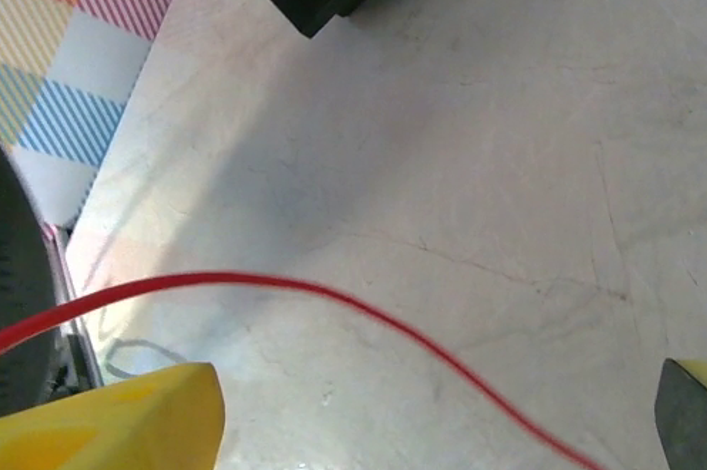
1. Would at least one of these be false in the camera view: 'the perforated spool is right of the gripper', 'the gripper is left of the perforated spool'?
yes
2. When adding a border on one side to centre the perforated spool, which side gets the border, left or right?
left
